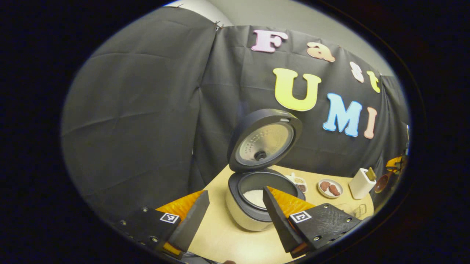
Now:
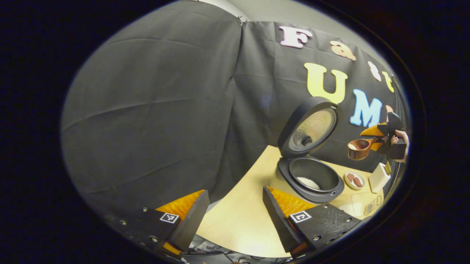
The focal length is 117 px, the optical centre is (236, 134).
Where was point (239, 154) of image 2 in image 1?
[208, 164]
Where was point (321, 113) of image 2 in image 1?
[269, 127]
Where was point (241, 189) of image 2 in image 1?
hidden
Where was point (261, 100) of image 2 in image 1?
[226, 109]
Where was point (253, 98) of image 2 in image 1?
[218, 107]
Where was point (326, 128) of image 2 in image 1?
[282, 140]
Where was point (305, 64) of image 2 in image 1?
[274, 70]
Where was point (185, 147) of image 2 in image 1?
[153, 159]
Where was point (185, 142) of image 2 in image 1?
[153, 154]
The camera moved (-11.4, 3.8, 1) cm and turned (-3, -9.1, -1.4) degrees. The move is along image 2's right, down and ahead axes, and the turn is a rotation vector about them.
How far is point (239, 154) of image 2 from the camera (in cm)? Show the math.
Match in image 1: (208, 164)
Lens distortion: too large to triangulate
Estimated depth ≈ 100.4 cm
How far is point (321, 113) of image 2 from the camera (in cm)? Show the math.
Match in image 1: (269, 127)
Lens distortion: too large to triangulate
Estimated depth ≈ 28.7 cm
